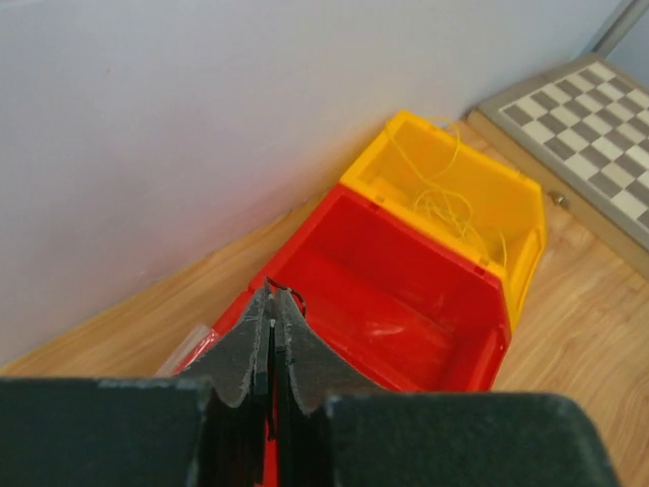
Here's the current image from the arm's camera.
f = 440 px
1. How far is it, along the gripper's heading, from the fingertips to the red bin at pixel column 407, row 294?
4.8 inches
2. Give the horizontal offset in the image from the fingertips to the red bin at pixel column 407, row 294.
Right 4.4 inches
